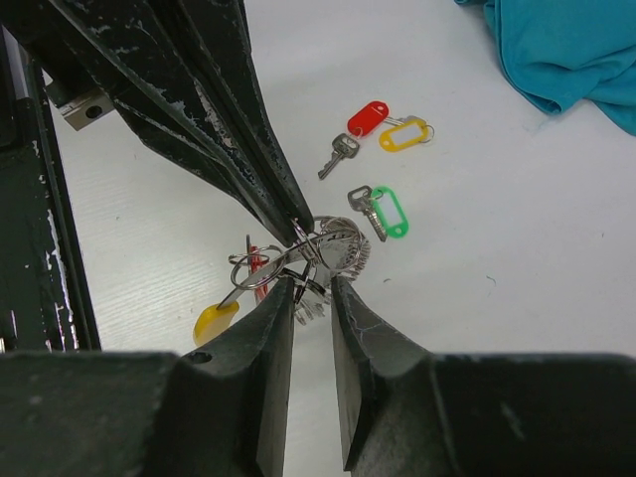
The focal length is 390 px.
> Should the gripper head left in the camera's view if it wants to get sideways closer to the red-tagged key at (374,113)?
no
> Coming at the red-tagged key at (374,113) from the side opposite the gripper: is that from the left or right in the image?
right
